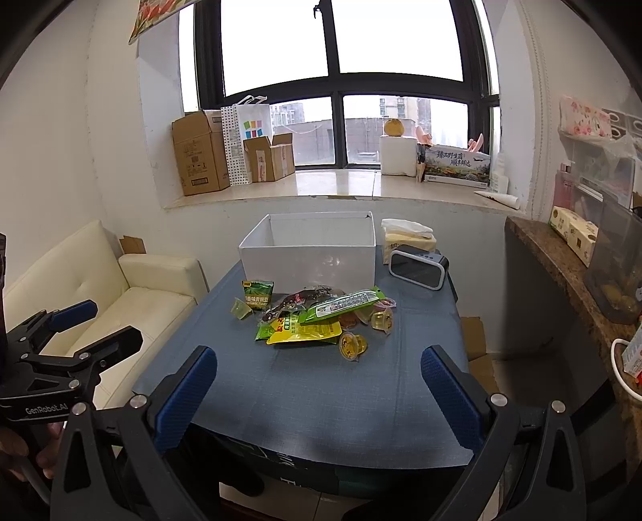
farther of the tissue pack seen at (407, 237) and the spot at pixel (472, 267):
spot at pixel (472, 267)
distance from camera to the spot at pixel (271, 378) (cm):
36.6
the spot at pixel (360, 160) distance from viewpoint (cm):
118.4
